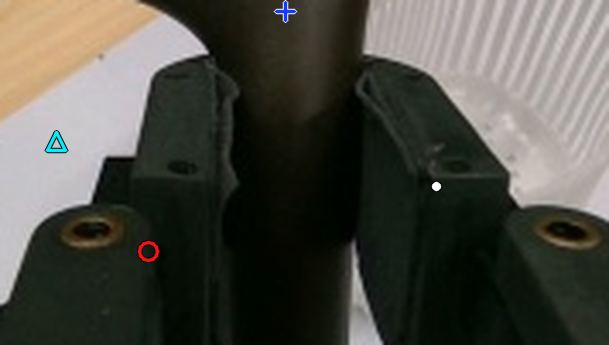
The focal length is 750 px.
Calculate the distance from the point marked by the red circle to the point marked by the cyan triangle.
27.2 cm
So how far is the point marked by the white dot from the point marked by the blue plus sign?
3.2 cm
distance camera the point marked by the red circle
7.1 cm
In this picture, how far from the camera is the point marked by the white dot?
7.9 cm
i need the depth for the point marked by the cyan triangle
32.4 cm
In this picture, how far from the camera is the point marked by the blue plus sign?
9.6 cm
